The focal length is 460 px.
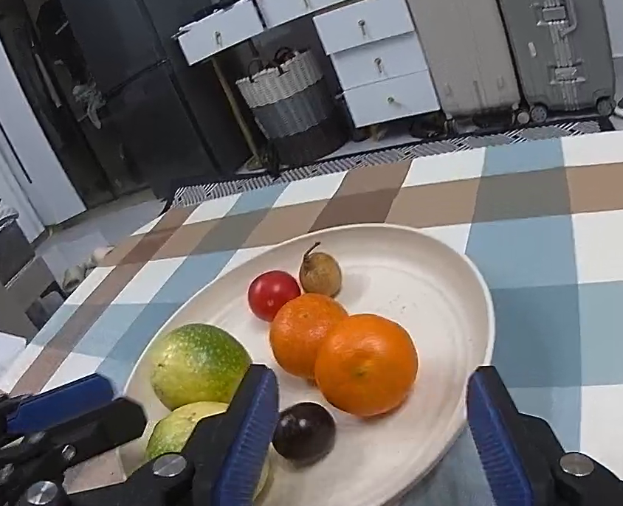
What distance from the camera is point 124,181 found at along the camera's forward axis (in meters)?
2.560

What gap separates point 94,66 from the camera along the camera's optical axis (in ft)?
6.517

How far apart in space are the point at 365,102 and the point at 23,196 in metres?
2.827

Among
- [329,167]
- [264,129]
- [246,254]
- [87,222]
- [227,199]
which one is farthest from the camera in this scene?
[87,222]

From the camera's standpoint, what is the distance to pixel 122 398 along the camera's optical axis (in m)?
0.165

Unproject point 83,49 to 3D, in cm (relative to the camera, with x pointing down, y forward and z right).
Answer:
(-102.8, 193.7, -119.7)

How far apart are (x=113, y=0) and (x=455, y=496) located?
222.2 centimetres

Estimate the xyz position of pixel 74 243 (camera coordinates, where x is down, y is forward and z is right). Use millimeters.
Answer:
(-70, 2652, -1541)

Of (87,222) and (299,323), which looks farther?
(87,222)

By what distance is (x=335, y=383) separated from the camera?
0.173 meters

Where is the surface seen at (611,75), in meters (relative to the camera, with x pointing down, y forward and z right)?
(-0.607, 1.174, 0.968)

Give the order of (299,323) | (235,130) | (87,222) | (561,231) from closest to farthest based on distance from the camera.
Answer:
(299,323) < (561,231) < (235,130) < (87,222)

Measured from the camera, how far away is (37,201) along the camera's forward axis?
300.9 centimetres

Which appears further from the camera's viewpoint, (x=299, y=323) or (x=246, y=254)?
(x=246, y=254)

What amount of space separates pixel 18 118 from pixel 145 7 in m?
1.509

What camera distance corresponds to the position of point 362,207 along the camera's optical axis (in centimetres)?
35.4

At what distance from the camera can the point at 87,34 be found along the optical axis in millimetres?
1868

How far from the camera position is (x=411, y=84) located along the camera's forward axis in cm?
154.3

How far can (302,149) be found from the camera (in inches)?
73.16

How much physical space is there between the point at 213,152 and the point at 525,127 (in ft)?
4.510

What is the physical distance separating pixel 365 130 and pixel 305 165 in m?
0.292

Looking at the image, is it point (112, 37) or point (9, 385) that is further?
point (112, 37)

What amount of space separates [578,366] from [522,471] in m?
0.117
